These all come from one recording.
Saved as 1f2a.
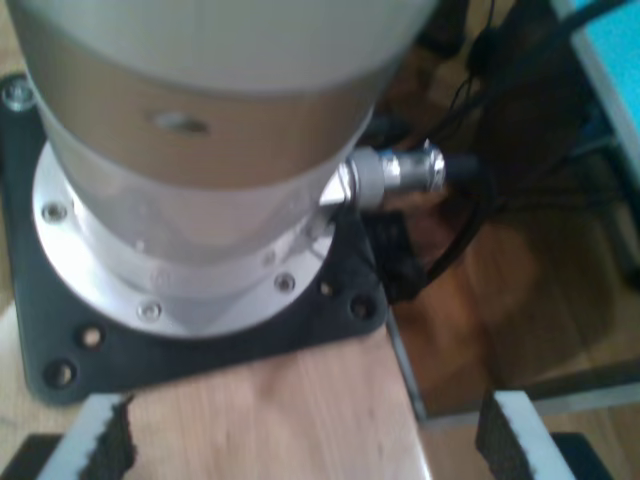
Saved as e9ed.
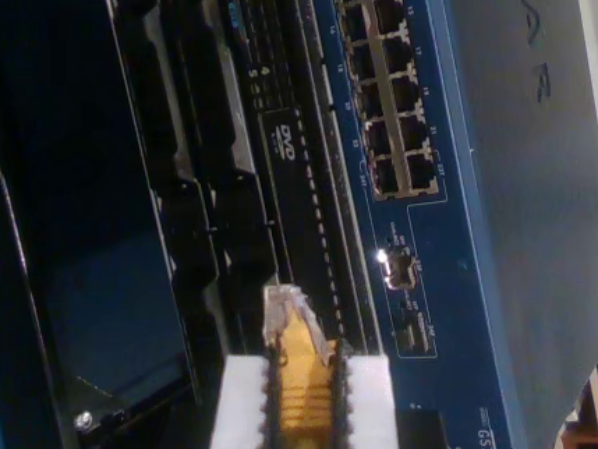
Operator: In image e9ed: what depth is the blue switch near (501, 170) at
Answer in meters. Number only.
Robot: 0.326
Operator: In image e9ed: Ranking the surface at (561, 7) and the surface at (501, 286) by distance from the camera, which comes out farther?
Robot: surface at (561, 7)
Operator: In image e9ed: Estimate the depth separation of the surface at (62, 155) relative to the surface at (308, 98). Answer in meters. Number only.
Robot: 0.103
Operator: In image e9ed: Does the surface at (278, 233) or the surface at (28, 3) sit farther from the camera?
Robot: surface at (28, 3)
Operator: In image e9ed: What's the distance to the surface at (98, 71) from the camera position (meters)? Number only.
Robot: 0.358
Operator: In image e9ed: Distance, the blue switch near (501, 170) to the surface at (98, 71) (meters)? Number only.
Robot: 0.171
